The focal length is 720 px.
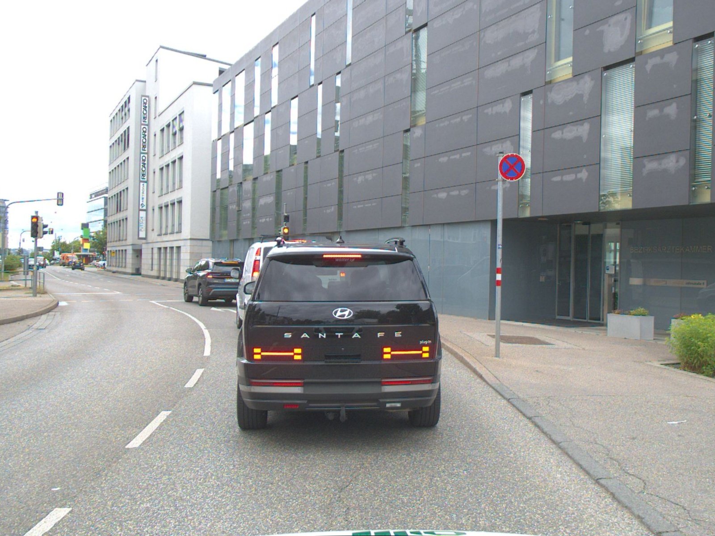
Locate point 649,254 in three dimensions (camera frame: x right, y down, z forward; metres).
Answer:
(7.80, -0.35, 19.11)

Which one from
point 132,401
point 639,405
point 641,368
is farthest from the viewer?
point 641,368

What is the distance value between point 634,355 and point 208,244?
46620mm

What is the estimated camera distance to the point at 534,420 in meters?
7.11

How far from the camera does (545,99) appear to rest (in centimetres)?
1852

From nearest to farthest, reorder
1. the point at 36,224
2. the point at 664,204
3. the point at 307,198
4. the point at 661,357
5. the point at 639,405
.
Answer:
the point at 639,405, the point at 661,357, the point at 664,204, the point at 36,224, the point at 307,198

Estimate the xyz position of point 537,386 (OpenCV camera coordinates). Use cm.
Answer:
(223, 139, 889)

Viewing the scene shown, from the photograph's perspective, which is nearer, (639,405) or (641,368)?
(639,405)

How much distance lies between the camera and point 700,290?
17.9 m

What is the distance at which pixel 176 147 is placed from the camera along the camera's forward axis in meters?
60.2

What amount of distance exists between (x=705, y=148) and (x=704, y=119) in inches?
22.6

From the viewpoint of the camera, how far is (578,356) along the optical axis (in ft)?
38.5

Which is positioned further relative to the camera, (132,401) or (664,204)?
(664,204)

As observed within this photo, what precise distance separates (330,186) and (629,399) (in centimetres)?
2394

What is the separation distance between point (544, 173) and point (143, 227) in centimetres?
5948

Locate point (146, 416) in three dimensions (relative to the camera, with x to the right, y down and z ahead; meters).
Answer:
(-2.15, 1.45, 7.43)

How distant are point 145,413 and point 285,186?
29.1 metres

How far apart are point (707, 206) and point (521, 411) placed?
983cm

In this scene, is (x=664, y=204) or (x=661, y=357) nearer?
(x=661, y=357)

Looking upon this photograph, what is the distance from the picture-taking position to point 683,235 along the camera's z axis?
18.2 m

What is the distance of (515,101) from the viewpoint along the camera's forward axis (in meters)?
19.6

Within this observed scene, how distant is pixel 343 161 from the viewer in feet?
99.1

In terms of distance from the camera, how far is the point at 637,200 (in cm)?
1570
